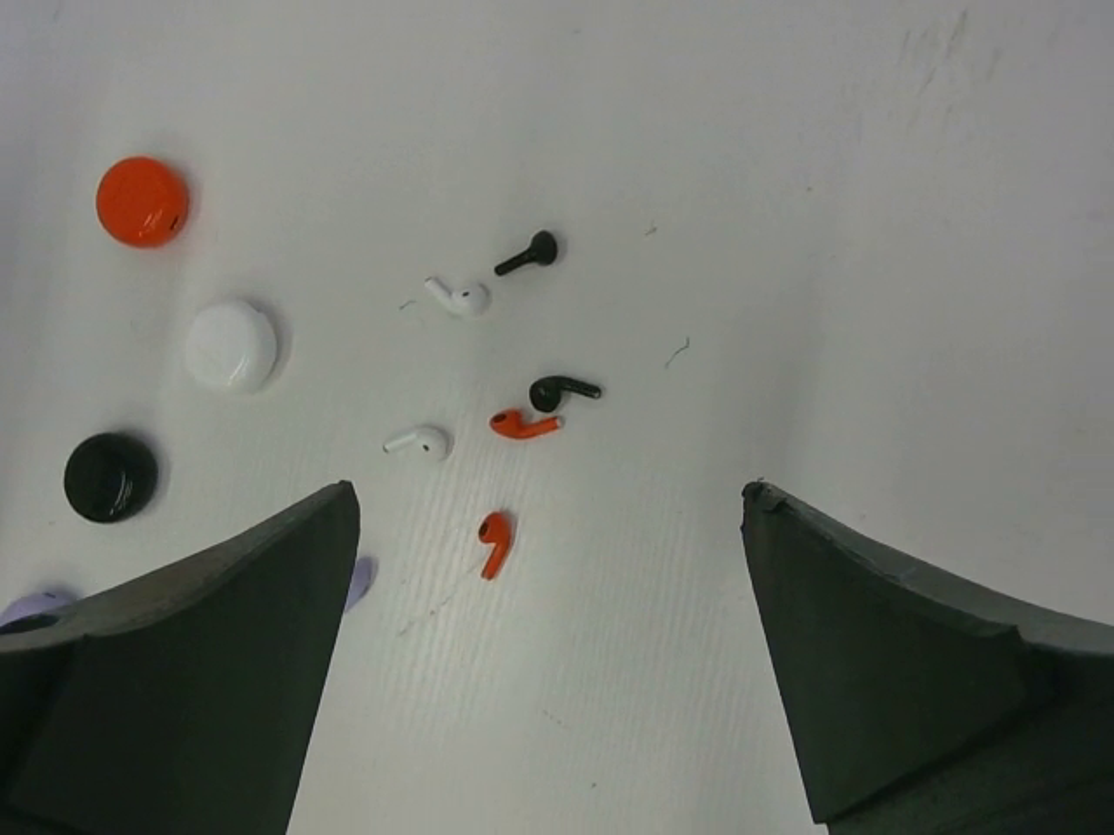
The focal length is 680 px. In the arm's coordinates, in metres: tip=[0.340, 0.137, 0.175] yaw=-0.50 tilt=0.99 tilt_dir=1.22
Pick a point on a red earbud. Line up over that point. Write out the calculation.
Red earbud: at (496, 526)
Going straight down, the gripper lands at: (631, 487)
Error right in the picture ≈ -0.062 m
Error up in the picture ≈ -0.018 m
Picture right, in the arm's axes = (cos(yaw), sin(yaw)) = (cos(-0.50), sin(-0.50)) = (0.878, -0.479)
Picture up, in the arm's axes = (-sin(yaw), cos(yaw)) = (0.479, 0.878)
Move = error right × picture right + error up × picture up = -0.062 × (0.878, -0.479) + (-0.018) × (0.479, 0.878) = (-0.063, 0.014) m
Target = tip + move = (0.340, 0.137) + (-0.063, 0.014) = (0.277, 0.151) m
Length of the move = √((-0.063)² + 0.014²) = 0.065 m
Lined up already (within 0.02 m)? 0.065 ≥ 0.02, so no
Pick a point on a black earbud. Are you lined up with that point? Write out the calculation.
Black earbud: at (547, 390)
Going straight down, the gripper lands at: (631, 487)
Error right in the picture ≈ -0.037 m
Error up in the picture ≈ 0.044 m
Picture right, in the arm's axes = (cos(yaw), sin(yaw)) = (cos(-0.50), sin(-0.50)) = (0.878, -0.479)
Picture up, in the arm's axes = (-sin(yaw), cos(yaw)) = (0.479, 0.878)
Move = error right × picture right + error up × picture up = -0.037 × (0.878, -0.479) + 0.044 × (0.479, 0.878) = (-0.011, 0.056) m
Target = tip + move = (0.340, 0.137) + (-0.011, 0.056) = (0.329, 0.193) m
Length of the move = √((-0.011)² + 0.056²) = 0.057 m
Lined up (within 0.02 m)? 0.057 ≥ 0.02, so no
